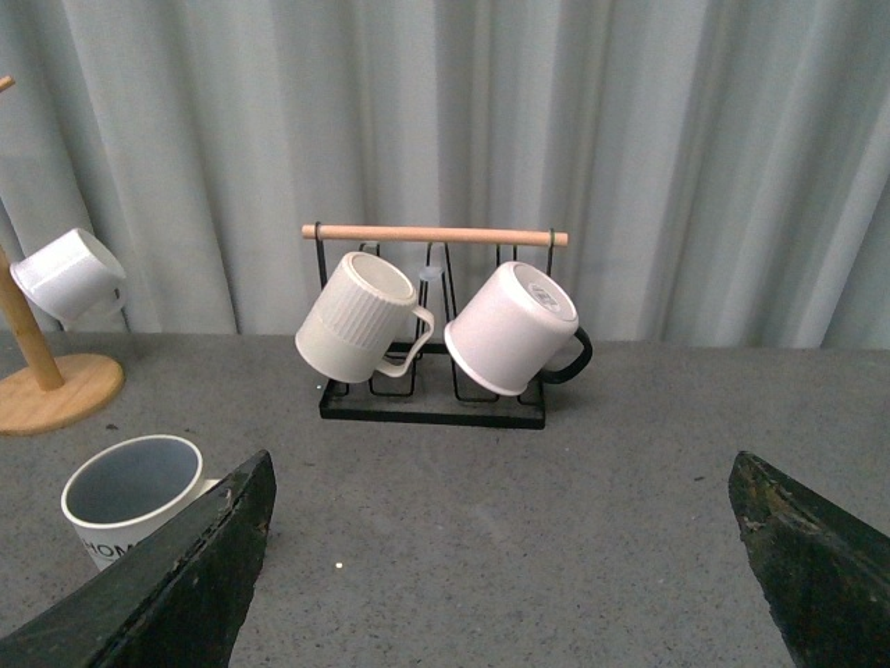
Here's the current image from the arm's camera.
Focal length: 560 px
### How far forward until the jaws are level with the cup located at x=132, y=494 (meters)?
about 0.199 meters

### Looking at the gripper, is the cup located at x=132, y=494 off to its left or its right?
left

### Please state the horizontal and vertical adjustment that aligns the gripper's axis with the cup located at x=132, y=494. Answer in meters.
left 0.226 meters, down 0.213 meters

